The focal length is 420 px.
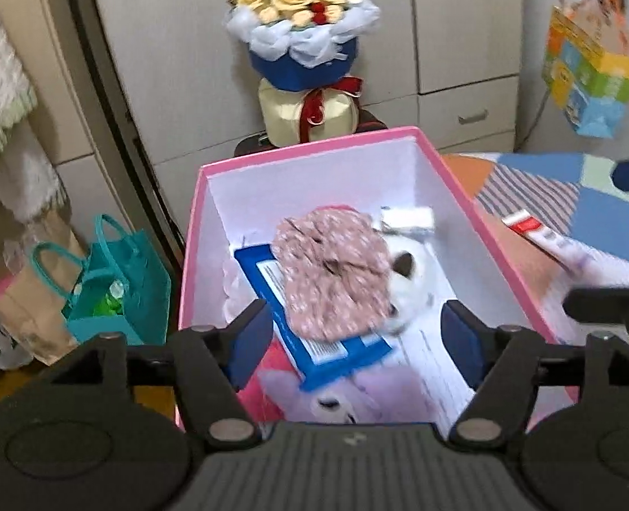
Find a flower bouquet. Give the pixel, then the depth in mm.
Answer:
[303,31], 592 mm

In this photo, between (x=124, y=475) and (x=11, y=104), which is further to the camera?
(x=11, y=104)

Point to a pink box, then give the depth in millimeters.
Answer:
(460, 199), 297 millimeters

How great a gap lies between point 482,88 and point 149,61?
87.6 cm

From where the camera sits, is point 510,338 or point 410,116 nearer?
point 510,338

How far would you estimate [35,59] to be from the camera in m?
0.791

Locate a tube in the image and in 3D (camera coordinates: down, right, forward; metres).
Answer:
(544, 234), at (-0.016, 0.228, 0.375)

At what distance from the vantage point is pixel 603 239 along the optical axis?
370 mm

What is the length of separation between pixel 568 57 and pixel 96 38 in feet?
3.482

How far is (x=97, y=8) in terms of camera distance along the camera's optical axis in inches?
27.74

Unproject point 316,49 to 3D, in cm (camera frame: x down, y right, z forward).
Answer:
(-32.0, -0.1, 60.5)

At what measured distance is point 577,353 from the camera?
0.275 feet

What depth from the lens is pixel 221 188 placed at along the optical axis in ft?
1.255

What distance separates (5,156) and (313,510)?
1.125m

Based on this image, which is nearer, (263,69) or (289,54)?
(289,54)

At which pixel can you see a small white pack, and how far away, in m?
(406, 219), 0.329 m

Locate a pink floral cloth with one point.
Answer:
(331, 268)

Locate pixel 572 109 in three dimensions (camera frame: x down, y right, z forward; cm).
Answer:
(-29.7, 53.9, 72.3)

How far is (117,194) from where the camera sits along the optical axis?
3.599 ft

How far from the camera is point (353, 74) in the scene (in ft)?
3.072

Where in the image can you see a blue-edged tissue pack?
(280, 316)

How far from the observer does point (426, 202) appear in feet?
1.230

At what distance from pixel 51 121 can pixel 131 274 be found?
47.0 cm
